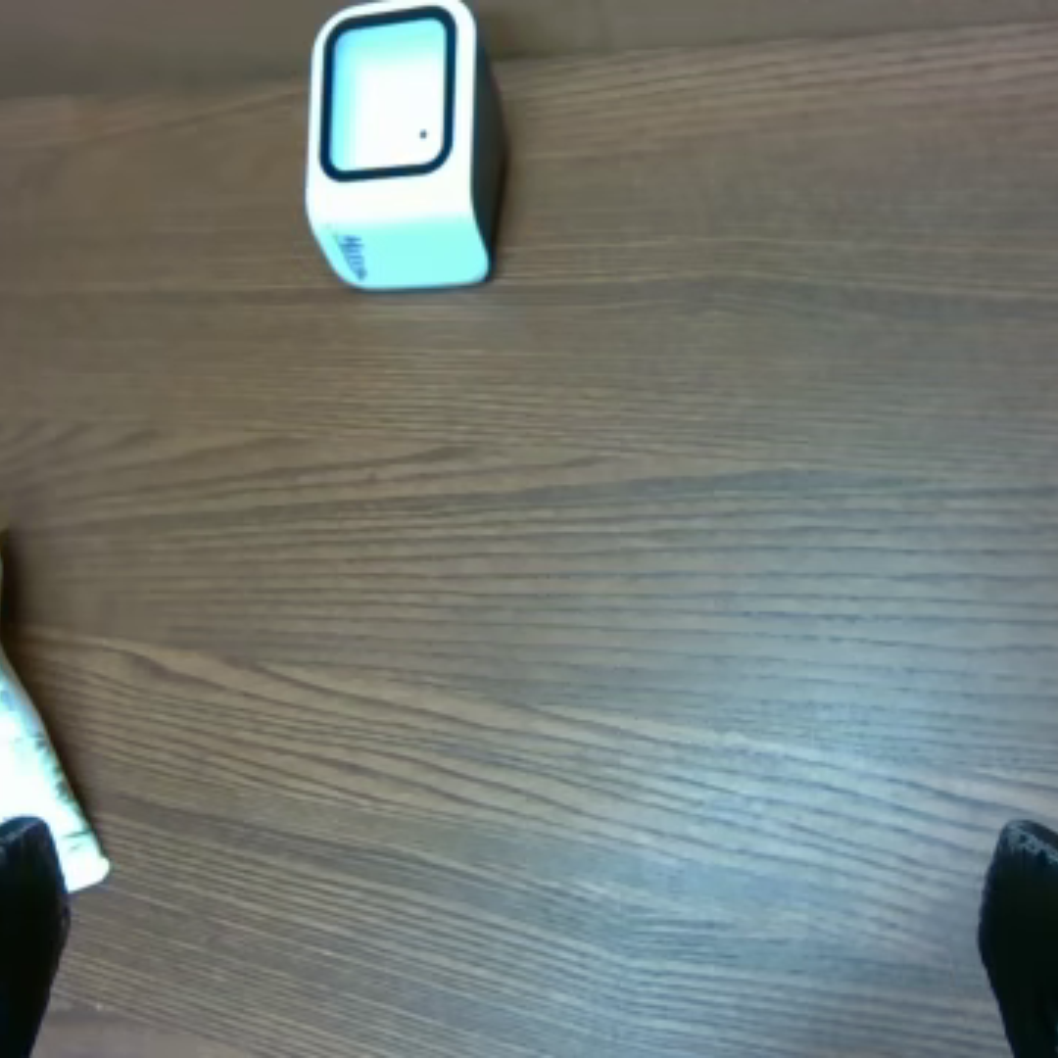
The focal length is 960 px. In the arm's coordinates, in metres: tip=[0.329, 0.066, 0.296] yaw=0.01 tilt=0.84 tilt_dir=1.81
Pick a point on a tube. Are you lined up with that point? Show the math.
Tube: pixel (1, 780)
Where the gripper would land if lowered straight down: (714, 896)
Error right in the image ≈ -0.319 m
Error up in the image ≈ 0.047 m
Image right, in the arm's axes = (cos(yaw), sin(yaw)) = (cos(0.01), sin(0.01)) = (1.000, 0.010)
Image up, in the arm's axes = (-sin(yaw), cos(yaw)) = (-0.010, 1.000)
Move = error right × image right + error up × image up = -0.319 × (1.000, 0.010) + 0.047 × (-0.010, 1.000) = (-0.319, 0.044) m
New position = tip + move = (0.329, 0.066) + (-0.319, 0.044) = (0.010, 0.110) m
Length of the move = √((-0.319)² + 0.044²) = 0.322 m
Lined up (within 0.02 m)? 0.322 ≥ 0.02, so no
